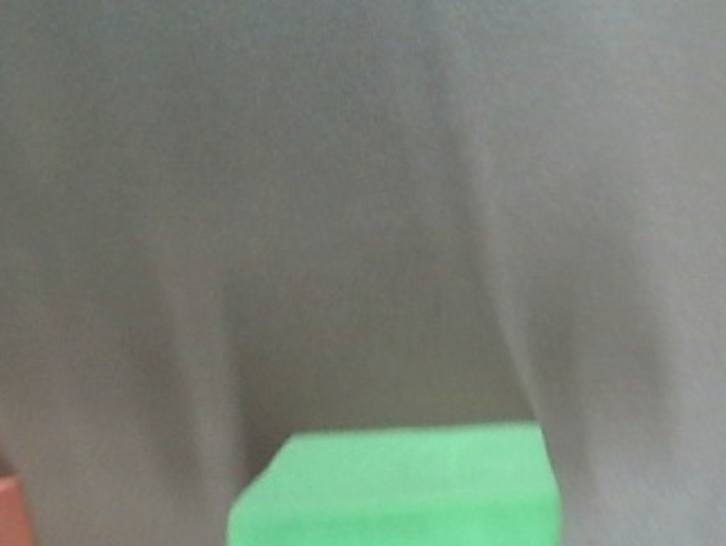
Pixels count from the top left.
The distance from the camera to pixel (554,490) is 14.9 cm.
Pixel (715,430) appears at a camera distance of 19.6 cm.
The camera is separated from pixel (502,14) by 20.0 cm.
